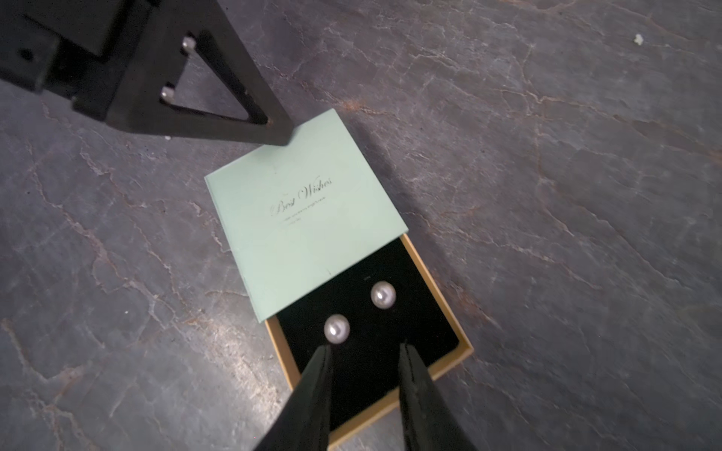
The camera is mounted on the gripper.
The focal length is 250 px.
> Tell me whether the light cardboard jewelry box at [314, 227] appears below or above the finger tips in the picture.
Above.
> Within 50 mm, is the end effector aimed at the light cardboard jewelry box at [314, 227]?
Yep.
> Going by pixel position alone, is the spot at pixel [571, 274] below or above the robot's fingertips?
Above.
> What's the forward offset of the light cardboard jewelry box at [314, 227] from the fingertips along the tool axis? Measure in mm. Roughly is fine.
61
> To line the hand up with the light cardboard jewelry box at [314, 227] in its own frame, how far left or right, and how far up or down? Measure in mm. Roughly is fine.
left by 28; up by 21
